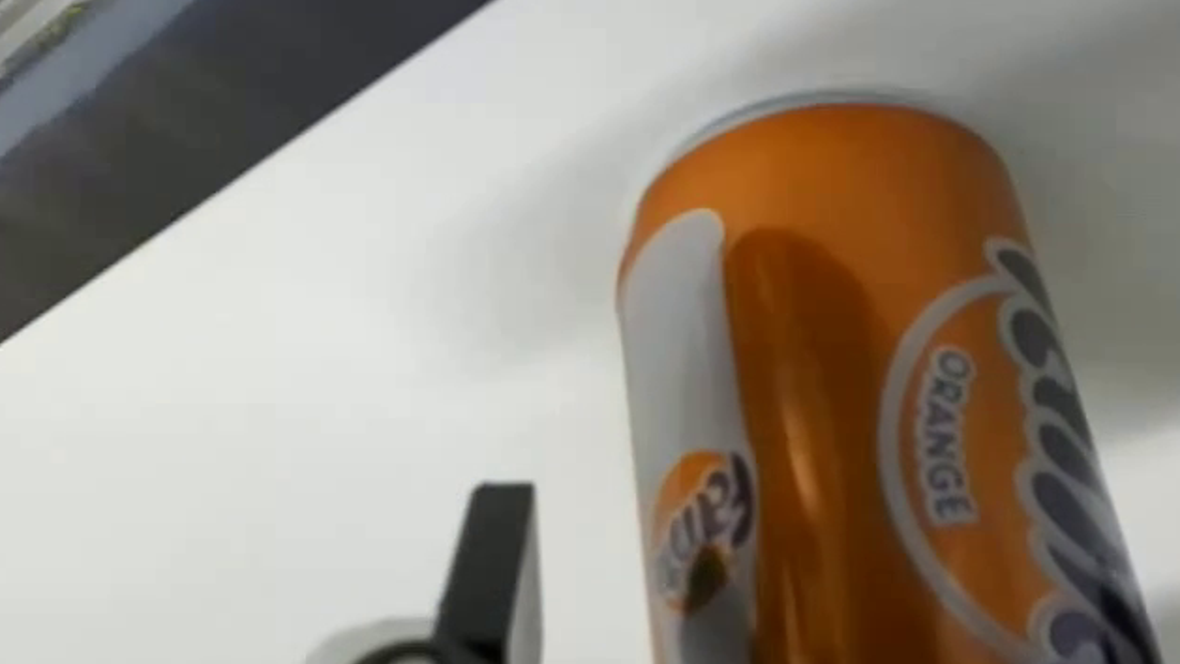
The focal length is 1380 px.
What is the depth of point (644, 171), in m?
0.184
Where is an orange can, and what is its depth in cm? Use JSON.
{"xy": [907, 663], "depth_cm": 13.7}
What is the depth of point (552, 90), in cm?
17.0
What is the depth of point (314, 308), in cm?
20.2
